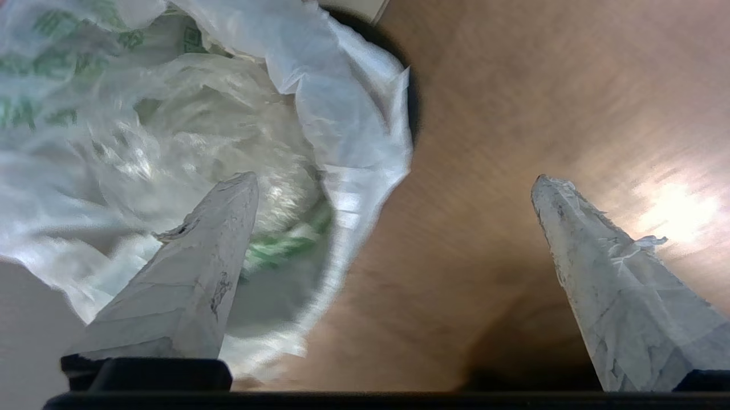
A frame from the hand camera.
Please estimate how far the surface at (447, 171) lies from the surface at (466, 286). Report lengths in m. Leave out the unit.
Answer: 0.165
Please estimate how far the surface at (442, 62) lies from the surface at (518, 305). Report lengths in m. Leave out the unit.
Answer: 0.330
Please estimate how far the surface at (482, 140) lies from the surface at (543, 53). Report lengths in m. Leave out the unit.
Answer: 0.108
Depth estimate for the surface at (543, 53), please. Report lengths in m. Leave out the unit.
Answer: 0.386
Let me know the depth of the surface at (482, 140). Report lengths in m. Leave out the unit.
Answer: 0.432
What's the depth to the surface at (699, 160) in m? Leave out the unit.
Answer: 0.388
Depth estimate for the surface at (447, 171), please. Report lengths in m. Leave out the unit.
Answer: 0.454
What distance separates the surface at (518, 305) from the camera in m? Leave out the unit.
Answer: 0.495
